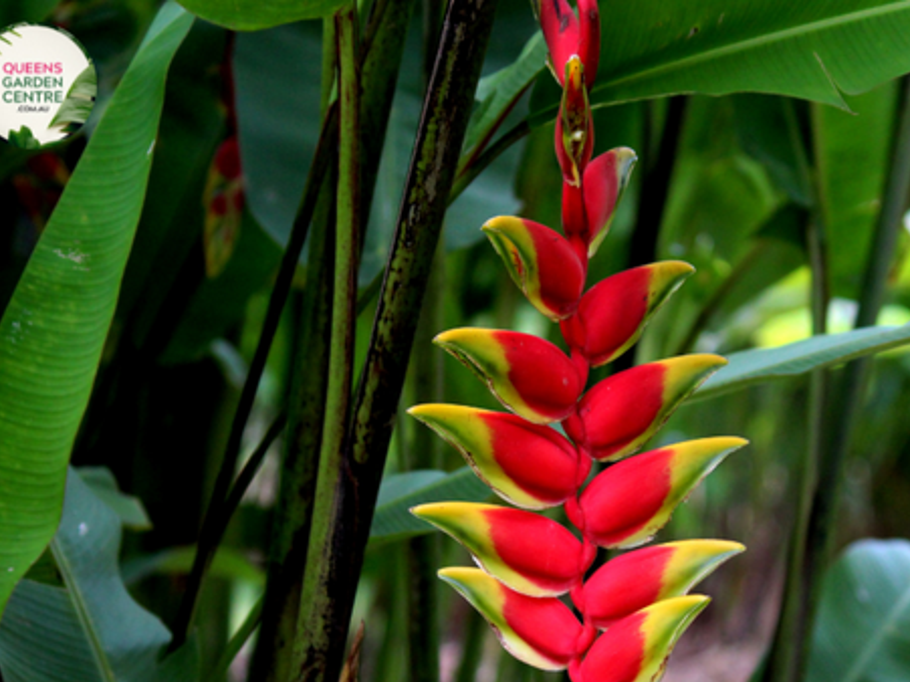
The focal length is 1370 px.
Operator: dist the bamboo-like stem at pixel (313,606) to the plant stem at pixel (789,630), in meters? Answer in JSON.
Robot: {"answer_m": 0.594}
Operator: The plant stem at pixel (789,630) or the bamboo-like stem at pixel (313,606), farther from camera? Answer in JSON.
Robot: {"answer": "plant stem"}
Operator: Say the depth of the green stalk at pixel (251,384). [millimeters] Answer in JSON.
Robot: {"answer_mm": 907}
